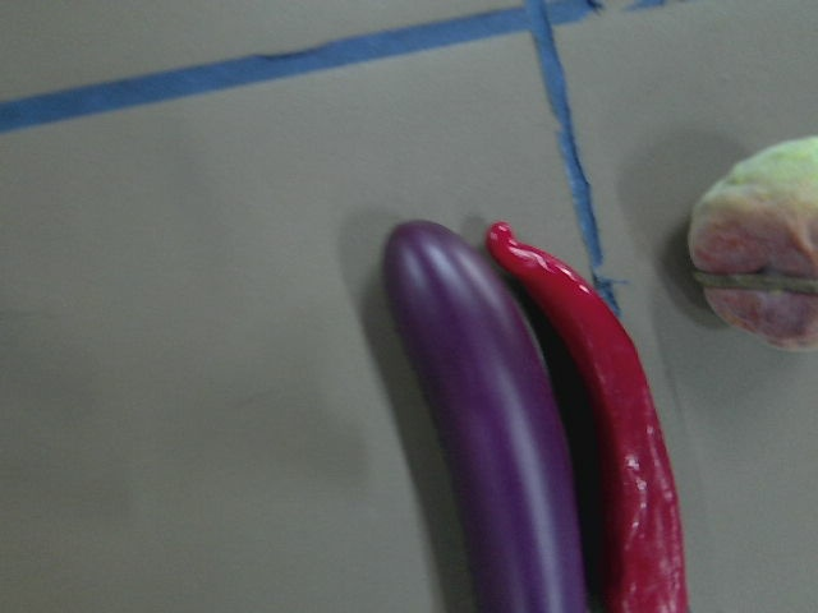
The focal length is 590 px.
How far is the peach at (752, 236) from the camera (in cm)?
22.8
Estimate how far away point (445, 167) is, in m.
0.229
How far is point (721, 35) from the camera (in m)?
0.257
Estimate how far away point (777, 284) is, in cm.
21.2
